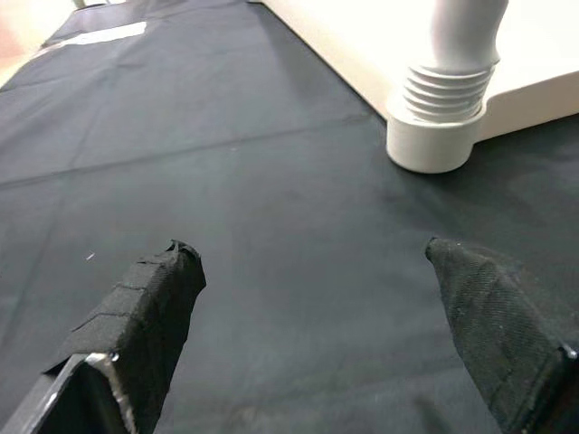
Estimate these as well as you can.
Depth ordering question: the spot at pixel 128,67 in front of the spot at pixel 230,231 relative to the camera? Write 1 for yes and 0 for no.
0
Find out if the spot at pixel 477,273 is farther than 3cm from the camera
Write 1 for yes and 0 for no.
1
Please tell me the depth of the spot at pixel 203,213 as seen from the camera.
About 21.3cm
